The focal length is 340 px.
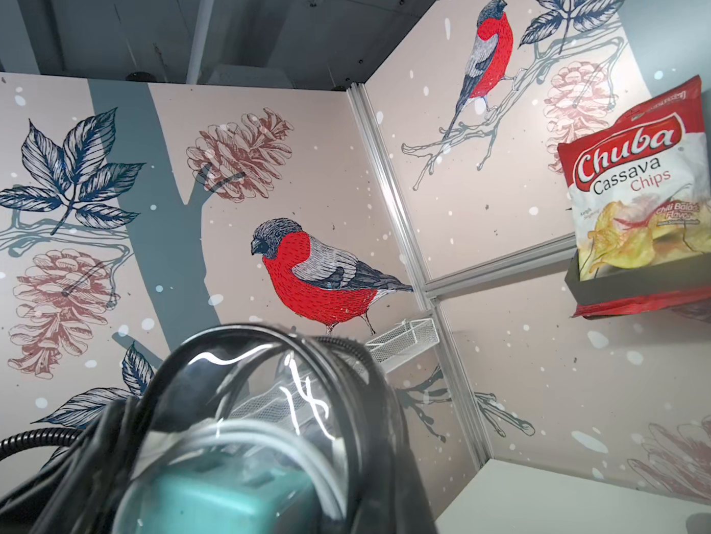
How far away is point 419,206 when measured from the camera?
0.84 m

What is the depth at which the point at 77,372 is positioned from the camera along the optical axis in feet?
1.73

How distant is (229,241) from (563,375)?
0.70 m

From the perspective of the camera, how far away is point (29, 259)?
529mm

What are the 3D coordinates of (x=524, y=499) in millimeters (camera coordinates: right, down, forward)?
(329, 420, 629)

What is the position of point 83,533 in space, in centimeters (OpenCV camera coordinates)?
(-5.8, 5.4, 8.1)

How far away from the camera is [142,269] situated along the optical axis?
597 millimetres

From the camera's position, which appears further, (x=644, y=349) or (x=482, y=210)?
(x=482, y=210)

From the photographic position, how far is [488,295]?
0.74m

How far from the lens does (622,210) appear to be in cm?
41.9

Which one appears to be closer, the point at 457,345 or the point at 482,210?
the point at 482,210

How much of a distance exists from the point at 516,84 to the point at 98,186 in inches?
28.45

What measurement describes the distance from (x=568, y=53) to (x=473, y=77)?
0.18m

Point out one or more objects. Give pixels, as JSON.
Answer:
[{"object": "teal charger", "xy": [224, 524]}, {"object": "white cable", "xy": [284, 445]}]

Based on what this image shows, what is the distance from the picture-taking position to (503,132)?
639mm

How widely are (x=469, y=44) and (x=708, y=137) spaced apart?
0.43m

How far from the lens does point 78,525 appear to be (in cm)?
8.1

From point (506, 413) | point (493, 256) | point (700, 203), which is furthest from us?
point (506, 413)
